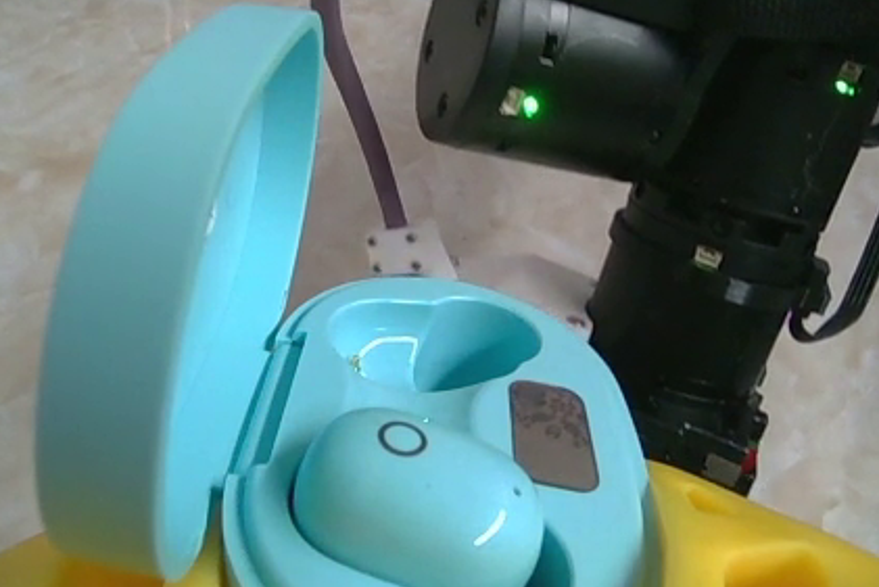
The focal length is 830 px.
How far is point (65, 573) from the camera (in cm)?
6.6
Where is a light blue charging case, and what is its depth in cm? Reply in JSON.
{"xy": [205, 414], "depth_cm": 7.6}
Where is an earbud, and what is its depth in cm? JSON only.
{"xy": [404, 498], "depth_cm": 6.4}
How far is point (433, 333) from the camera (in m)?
0.103
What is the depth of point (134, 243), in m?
0.054
